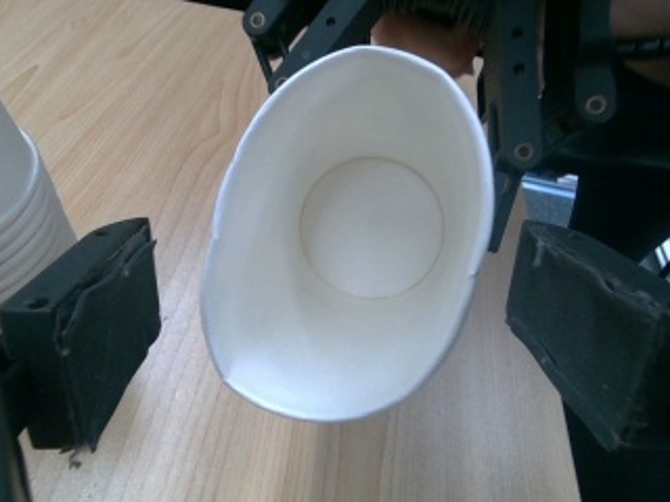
Depth comparison between pixel (x=139, y=415) and pixel (x=403, y=42): which is farther?
A: pixel (x=403, y=42)
B: pixel (x=139, y=415)
=> B: pixel (x=139, y=415)
distance camera pixel (x=135, y=67)
A: 22 centimetres
B: 36 centimetres
=> B: 36 centimetres
Need depth of pixel (x=86, y=51) from the camera.
A: 36 centimetres
B: 66 centimetres
=> A: 36 centimetres
